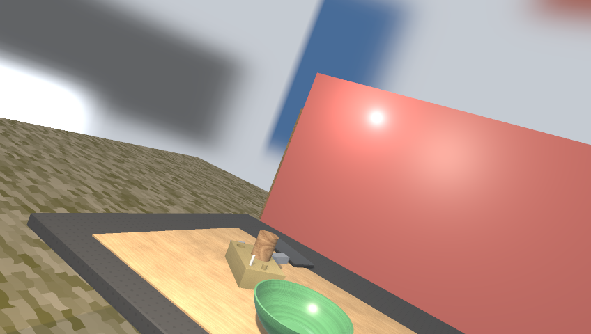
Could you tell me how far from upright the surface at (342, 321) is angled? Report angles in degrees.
23

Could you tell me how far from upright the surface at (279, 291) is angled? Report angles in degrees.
30

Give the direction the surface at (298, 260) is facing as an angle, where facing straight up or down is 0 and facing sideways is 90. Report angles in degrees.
0

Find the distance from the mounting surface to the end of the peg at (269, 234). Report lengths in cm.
5.0

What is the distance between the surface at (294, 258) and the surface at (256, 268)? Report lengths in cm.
25.7

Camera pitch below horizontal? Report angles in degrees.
4

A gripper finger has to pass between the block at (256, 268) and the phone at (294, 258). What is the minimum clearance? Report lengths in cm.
10.1

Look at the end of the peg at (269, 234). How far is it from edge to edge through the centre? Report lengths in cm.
4.2

